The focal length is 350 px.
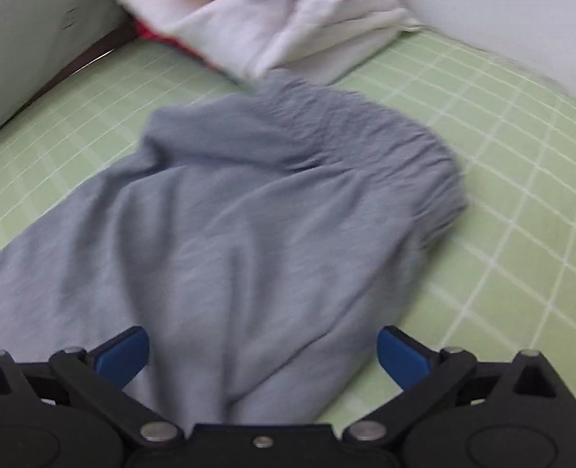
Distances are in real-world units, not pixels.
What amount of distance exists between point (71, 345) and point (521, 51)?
490 millimetres

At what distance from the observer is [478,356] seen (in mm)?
154

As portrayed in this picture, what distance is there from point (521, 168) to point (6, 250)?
0.400 meters

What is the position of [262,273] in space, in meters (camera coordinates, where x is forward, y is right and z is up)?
(0.165, -0.012, -0.018)

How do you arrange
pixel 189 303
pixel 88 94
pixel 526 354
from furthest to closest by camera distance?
pixel 88 94, pixel 189 303, pixel 526 354

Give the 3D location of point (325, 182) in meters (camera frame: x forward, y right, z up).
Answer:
(0.197, 0.021, 0.028)

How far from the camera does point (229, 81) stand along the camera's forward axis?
32.0 cm

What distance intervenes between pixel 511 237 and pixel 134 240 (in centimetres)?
23.0

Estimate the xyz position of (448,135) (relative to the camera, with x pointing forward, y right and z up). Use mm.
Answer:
(250, 126, 77)

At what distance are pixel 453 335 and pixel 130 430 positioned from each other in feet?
0.522

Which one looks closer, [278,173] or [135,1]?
[278,173]

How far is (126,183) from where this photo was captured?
0.746ft

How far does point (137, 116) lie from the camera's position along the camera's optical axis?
30.6 cm

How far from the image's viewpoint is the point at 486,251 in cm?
18.9

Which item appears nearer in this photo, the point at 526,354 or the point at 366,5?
the point at 526,354

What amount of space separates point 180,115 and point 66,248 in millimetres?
116

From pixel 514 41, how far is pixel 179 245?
0.403m

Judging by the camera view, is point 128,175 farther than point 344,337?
Yes

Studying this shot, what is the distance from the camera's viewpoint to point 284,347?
141 mm

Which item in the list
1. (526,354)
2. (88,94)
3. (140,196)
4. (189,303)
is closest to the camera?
(526,354)

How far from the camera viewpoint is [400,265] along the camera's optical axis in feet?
0.499

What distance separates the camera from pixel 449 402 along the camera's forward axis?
6.7 cm

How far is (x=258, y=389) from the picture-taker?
0.137m
